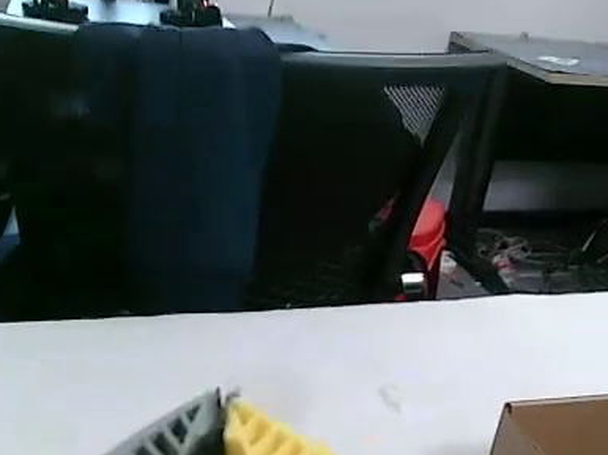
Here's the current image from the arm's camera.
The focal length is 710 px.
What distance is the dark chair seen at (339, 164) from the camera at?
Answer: 67.3 cm or so.
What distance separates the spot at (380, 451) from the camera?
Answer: 41.1 cm.
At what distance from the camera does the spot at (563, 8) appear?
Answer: 199.8 cm from the camera.
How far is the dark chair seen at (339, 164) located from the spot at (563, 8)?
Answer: It comes to 157.6 cm.
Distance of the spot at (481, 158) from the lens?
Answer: I'd estimate 187.4 cm.
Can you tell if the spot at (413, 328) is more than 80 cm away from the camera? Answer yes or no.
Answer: no
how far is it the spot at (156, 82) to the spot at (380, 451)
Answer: approx 29.2 cm
